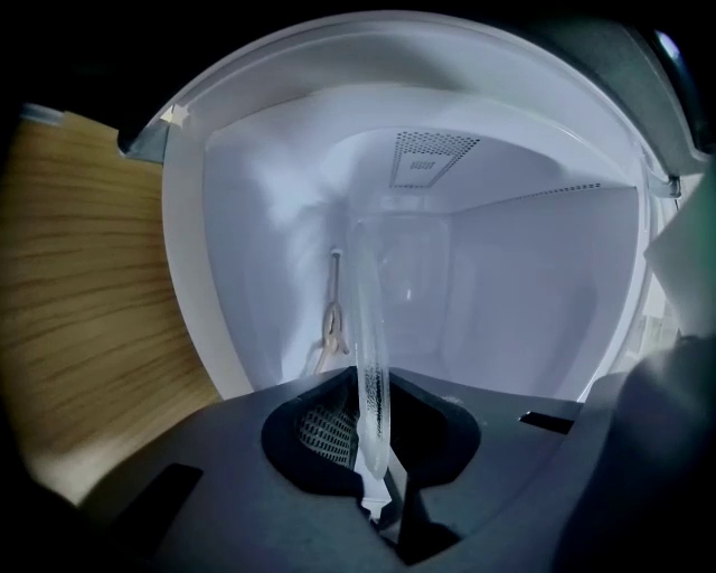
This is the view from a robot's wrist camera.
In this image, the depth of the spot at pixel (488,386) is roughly 178 mm.
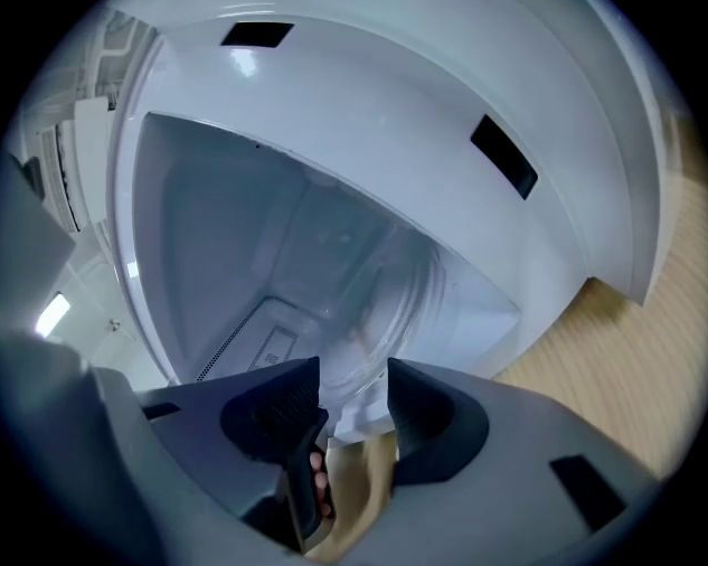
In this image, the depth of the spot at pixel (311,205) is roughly 283 mm.
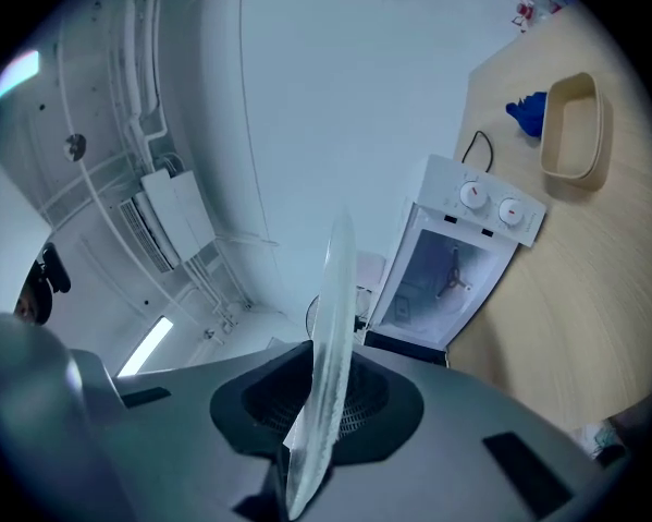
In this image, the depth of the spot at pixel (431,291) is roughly 529 mm.
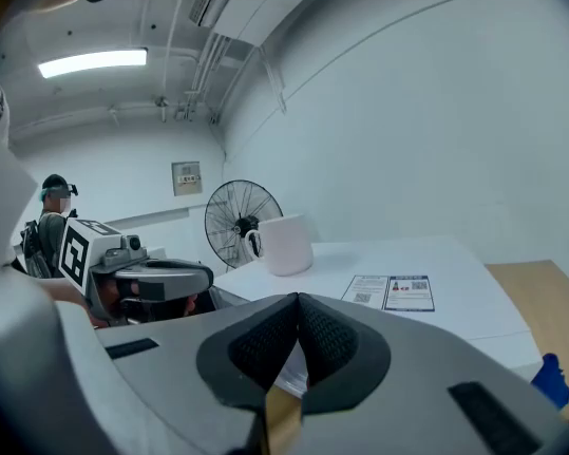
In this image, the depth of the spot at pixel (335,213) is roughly 1066 mm.
